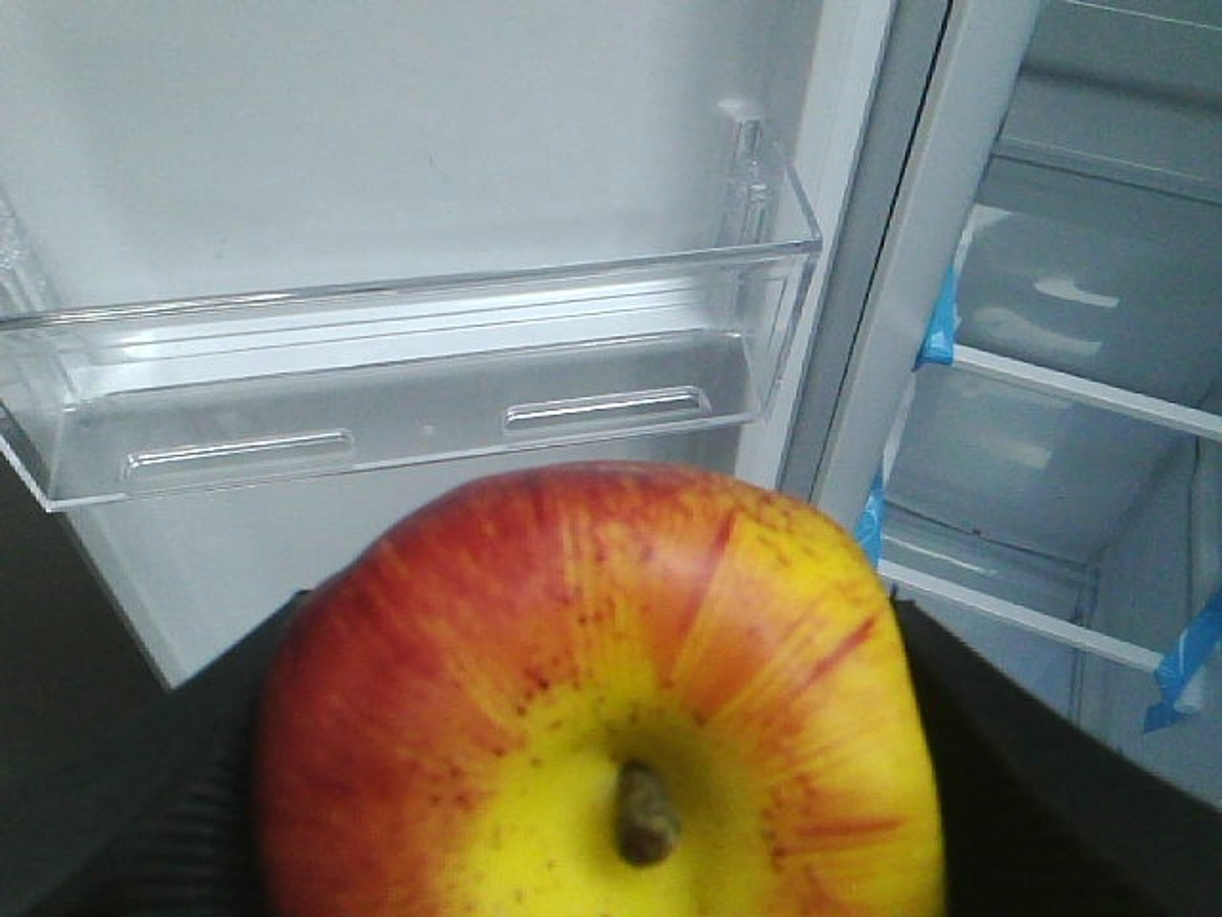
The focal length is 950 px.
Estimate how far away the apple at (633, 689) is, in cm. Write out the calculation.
Real size ≈ 6.1 cm
Edges: (266, 689), (909, 689)
Size in pixels = 909 − 266 = 643 px
Depth = focal length × real size / size in pixels = 950 × 6.1 / 643 = 9.0 cm
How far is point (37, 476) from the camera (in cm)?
33.8
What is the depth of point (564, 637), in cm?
8.5
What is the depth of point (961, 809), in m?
0.089
